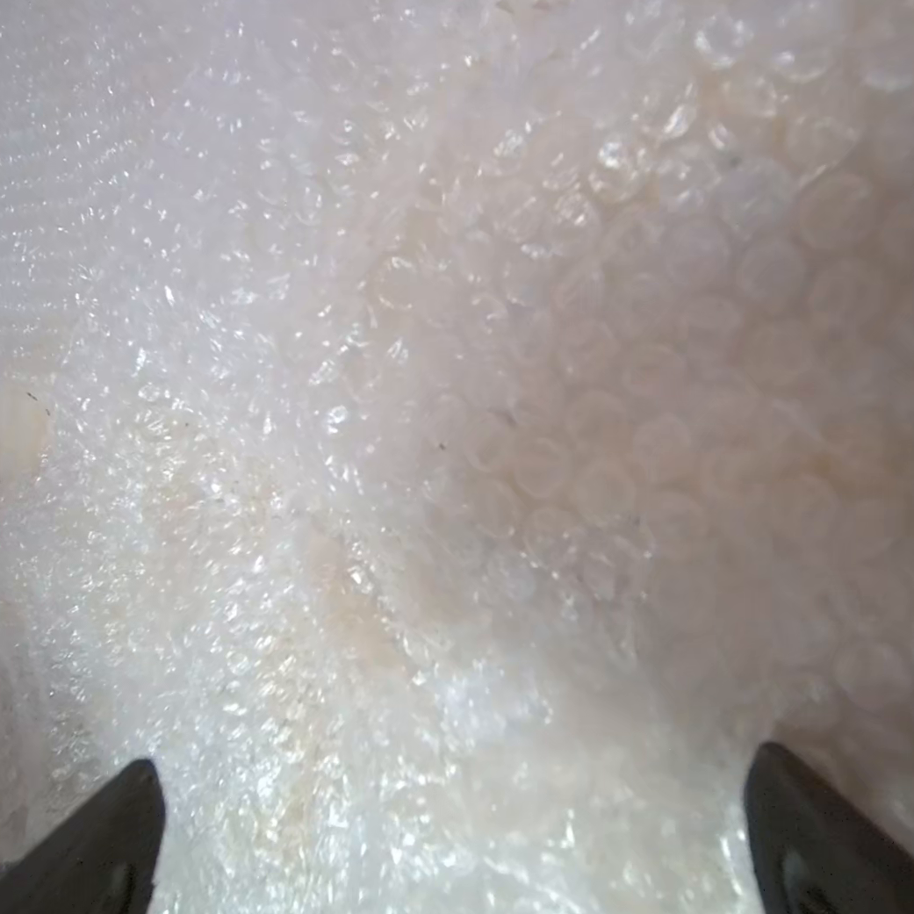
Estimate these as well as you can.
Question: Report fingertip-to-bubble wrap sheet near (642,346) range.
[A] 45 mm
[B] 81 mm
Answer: B

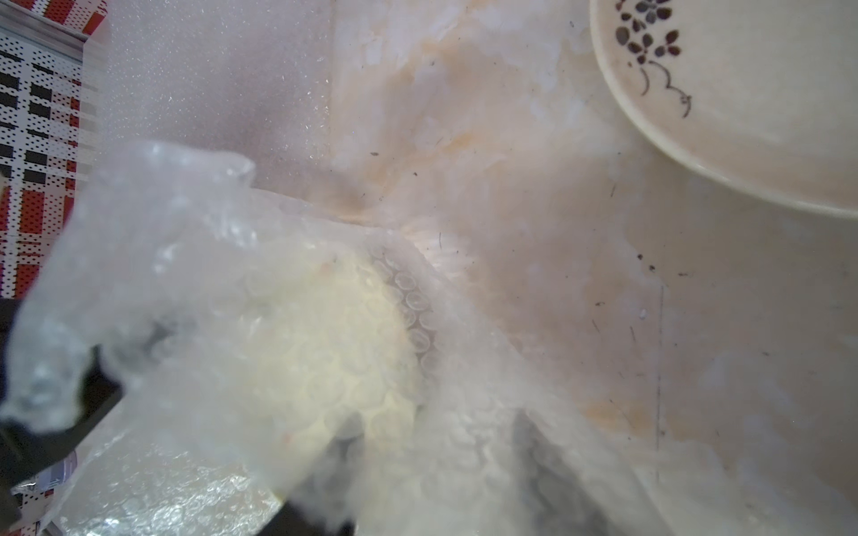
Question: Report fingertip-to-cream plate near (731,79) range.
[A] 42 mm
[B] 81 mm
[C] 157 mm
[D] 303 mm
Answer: C

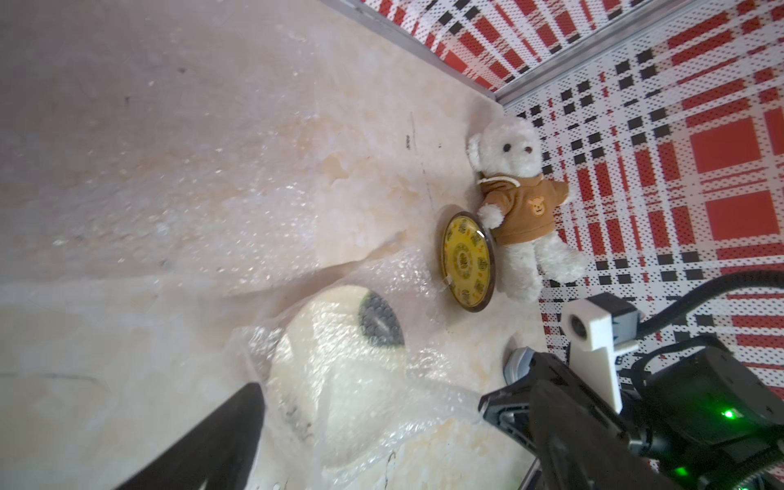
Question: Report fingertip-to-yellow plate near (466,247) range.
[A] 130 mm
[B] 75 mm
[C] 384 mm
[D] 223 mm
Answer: C

